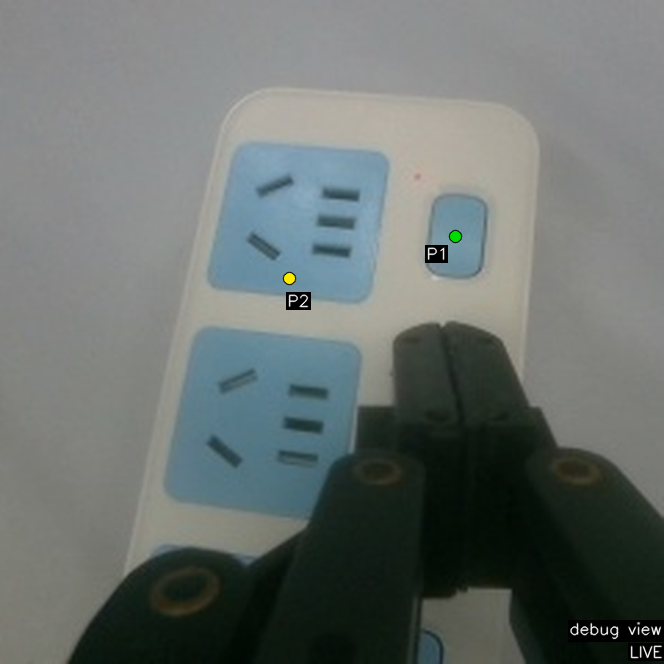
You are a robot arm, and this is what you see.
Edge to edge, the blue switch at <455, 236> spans 1.1 cm.
